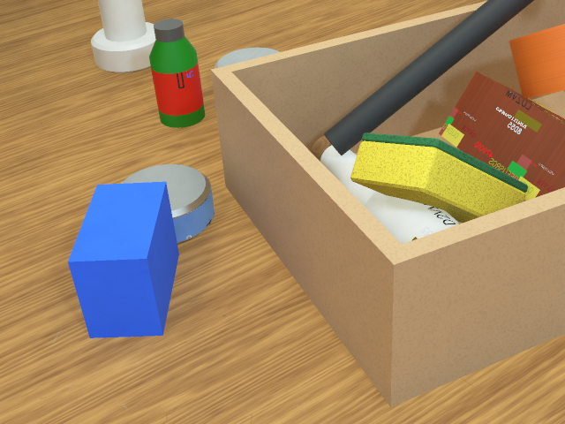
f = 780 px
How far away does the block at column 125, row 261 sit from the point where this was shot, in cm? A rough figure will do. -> around 54 centimetres
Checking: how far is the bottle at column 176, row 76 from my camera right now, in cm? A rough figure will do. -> around 80 centimetres
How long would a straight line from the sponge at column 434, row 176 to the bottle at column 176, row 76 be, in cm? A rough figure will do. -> around 37 centimetres
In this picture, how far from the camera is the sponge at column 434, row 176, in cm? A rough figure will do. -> around 52 centimetres
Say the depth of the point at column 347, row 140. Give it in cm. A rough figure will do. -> around 66 centimetres
